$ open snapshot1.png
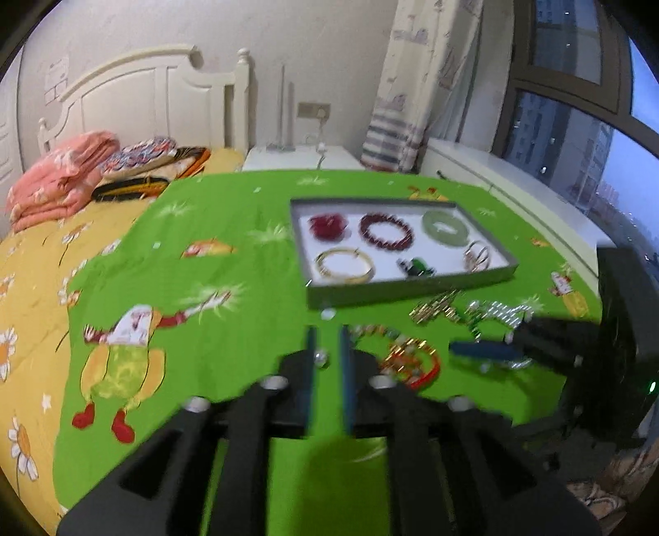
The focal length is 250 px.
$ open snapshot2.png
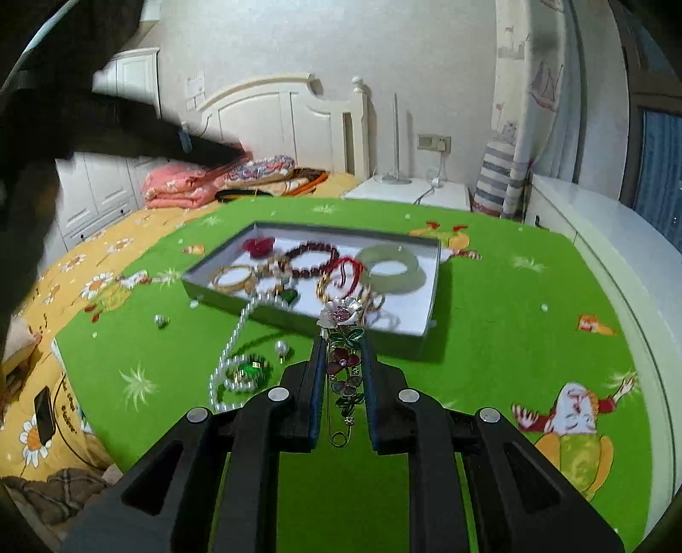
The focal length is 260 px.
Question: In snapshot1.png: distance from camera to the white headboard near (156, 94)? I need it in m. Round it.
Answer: Around 0.85 meters.

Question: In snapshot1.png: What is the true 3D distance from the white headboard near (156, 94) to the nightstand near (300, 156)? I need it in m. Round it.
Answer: Around 0.89 meters.

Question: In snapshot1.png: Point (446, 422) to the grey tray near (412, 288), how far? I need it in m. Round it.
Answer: Around 0.19 meters.

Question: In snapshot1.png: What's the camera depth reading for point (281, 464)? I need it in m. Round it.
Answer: Around 0.13 meters.

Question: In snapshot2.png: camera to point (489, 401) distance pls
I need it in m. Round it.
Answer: Around 0.17 meters.

